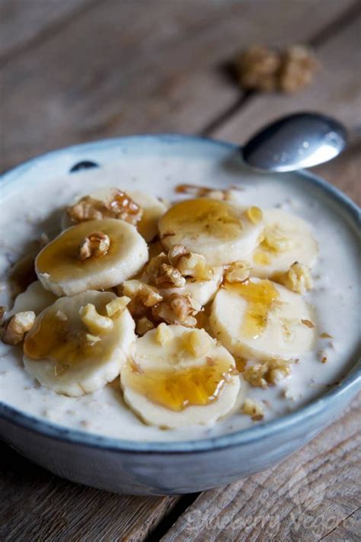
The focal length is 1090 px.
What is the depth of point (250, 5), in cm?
52.6
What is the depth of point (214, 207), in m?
0.322
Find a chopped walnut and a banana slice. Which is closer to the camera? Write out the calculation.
Chopped walnut: at (276, 68), depth ≈ 46.6 cm
Banana slice: at (180, 377), depth ≈ 28.1 cm
Depths: 28.1 < 46.6
Answer: banana slice
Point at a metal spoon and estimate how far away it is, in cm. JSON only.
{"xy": [295, 142], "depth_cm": 37.0}
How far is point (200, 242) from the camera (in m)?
0.309
